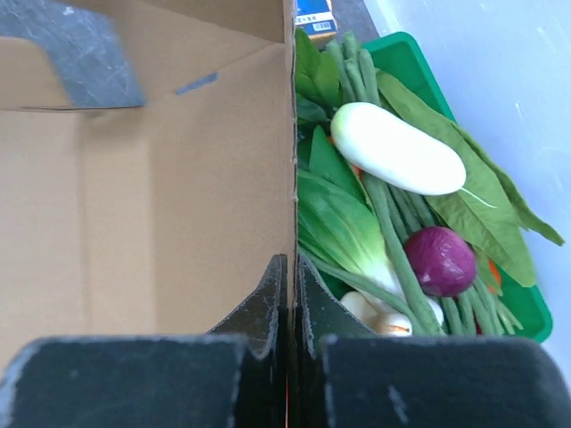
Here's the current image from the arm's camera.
Q: I wonder if the point at (x=434, y=168) is further away from the camera than the point at (x=447, y=97).
1: No
2: Yes
A: 1
Q: Along the viewing direction, how far away is the point at (x=547, y=182)?
1: 15.3 in
2: 9.5 in
3: 3.6 in
4: 5.9 in
A: 1
Q: From where this photo was taken, how far away is the point at (x=507, y=141)?
1: 16.2 in
2: 25.1 in
3: 10.4 in
A: 1
